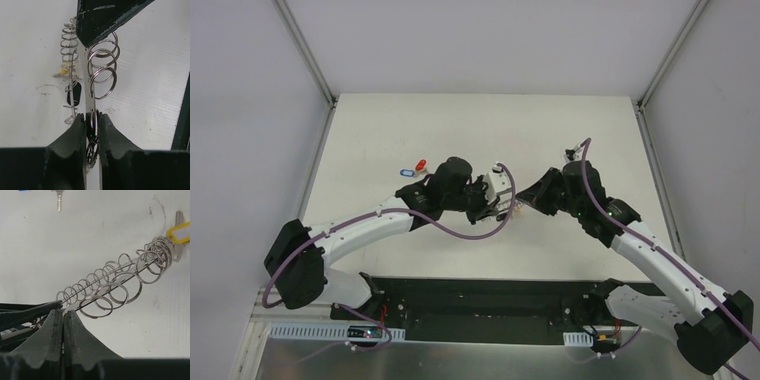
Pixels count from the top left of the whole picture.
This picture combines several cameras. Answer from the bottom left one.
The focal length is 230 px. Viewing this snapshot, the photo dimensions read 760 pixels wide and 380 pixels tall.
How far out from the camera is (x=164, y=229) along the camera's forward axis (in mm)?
287

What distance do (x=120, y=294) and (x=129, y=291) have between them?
0.016m

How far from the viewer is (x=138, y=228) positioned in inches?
12.21

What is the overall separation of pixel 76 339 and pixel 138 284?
245 mm

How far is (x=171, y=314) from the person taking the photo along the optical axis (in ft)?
0.985

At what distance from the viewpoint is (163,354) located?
0.318 m

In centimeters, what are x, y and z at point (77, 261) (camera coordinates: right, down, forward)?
(-3.2, -4.2, 39.9)

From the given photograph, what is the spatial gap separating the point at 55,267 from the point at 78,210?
0.124m

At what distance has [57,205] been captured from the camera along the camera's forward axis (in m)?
0.411

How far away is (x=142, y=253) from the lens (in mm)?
294

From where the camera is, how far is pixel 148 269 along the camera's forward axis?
0.309 m

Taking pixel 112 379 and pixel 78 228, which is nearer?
pixel 112 379

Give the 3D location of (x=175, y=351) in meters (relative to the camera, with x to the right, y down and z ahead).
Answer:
(0.103, 0.087, 0.306)

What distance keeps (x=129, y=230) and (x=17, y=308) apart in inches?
7.40

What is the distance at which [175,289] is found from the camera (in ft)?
0.955

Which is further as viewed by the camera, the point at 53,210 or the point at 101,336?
the point at 53,210

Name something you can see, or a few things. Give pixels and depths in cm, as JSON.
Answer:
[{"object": "yellow key", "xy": [188, 230], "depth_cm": 26.6}]

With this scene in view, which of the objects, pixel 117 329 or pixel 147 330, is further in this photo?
pixel 117 329
